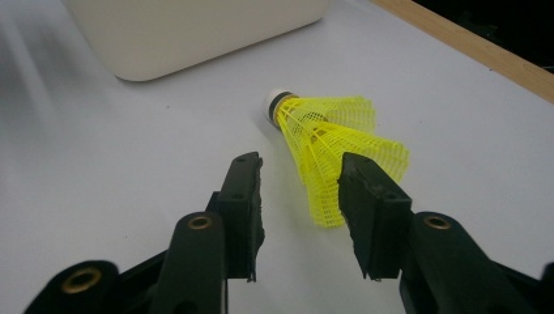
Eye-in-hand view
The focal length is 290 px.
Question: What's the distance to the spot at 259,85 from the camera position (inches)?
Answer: 9.9 inches.

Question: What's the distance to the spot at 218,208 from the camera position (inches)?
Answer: 3.0 inches.

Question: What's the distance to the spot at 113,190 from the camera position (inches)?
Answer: 7.2 inches.

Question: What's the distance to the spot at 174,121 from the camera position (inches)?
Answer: 8.7 inches.

